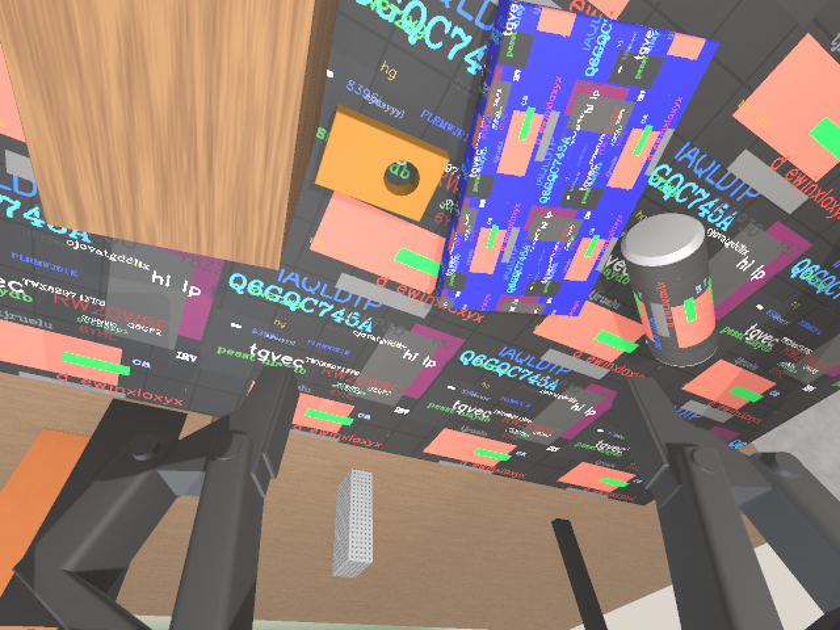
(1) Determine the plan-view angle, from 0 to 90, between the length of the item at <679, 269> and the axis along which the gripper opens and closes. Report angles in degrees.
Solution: 59 degrees
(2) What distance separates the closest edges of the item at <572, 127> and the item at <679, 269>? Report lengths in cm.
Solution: 1.0 centimetres
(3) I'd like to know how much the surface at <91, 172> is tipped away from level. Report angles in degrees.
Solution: 0 degrees
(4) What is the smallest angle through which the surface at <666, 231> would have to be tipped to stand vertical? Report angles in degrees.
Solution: 0 degrees
